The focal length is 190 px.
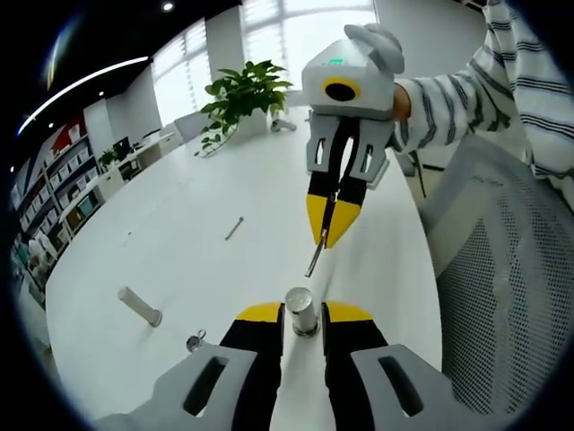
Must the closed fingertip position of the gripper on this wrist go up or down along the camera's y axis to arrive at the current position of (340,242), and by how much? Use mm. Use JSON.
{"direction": "up", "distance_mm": 29}

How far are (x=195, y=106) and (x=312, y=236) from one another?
3586 millimetres

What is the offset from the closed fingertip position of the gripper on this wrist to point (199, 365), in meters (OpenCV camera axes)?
(-0.038, -0.009, -0.071)

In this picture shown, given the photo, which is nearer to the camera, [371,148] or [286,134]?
[371,148]

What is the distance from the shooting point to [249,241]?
0.266 m

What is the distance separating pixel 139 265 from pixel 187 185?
0.925 ft

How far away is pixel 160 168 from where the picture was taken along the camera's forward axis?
27.02 inches

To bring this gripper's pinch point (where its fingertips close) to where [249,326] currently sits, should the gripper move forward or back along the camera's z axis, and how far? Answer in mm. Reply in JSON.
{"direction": "back", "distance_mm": 37}

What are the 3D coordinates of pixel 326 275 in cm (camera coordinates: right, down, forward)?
(2.9, 6.3, 21.2)

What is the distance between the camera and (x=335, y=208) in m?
0.163

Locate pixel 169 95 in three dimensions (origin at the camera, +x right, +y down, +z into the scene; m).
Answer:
(-2.573, -2.454, 2.486)

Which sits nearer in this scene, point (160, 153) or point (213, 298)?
point (213, 298)

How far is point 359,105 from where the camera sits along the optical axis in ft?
0.419

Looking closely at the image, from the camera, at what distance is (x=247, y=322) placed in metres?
0.081

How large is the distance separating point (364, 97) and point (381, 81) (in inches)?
0.77

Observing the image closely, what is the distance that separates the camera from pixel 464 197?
204mm

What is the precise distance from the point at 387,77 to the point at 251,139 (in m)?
0.725

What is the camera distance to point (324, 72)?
102 millimetres

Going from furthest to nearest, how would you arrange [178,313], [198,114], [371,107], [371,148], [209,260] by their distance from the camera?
1. [198,114]
2. [209,260]
3. [178,313]
4. [371,148]
5. [371,107]

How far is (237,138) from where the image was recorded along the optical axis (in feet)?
2.587

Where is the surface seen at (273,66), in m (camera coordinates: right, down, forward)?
(-0.115, -0.644, 0.606)

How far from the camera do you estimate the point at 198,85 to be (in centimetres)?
228.2

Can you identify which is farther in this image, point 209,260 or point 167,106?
point 167,106

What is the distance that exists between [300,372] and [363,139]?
21.4 centimetres

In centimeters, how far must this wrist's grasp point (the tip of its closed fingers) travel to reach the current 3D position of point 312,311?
2.0

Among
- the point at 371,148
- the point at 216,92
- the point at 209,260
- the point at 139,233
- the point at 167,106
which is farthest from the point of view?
the point at 167,106

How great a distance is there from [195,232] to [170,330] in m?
0.178
